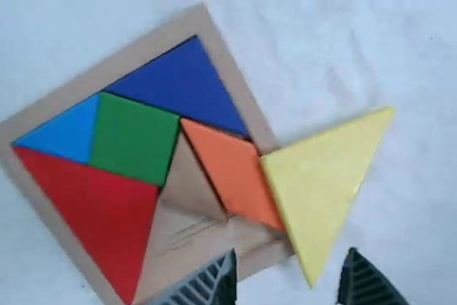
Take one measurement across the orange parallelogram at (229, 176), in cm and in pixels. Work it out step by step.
True span ~ 2.6 cm
Opposite edges: (212, 186), (260, 160)
Span in the image = sqrt((260 - 212)**2 + (186 - 160)**2) = 55 px
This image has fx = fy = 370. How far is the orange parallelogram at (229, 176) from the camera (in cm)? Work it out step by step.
Distance = focal length * true span / span in the image = 370 * 2.6 / 55 = 17.5 cm
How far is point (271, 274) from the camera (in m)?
0.20
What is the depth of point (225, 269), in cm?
11.3
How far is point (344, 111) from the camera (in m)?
0.17
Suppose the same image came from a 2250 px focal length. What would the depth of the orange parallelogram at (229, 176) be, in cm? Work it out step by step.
Distance = focal length * true span / span in the image = 2250 * 2.6 / 55 = 106.4 cm
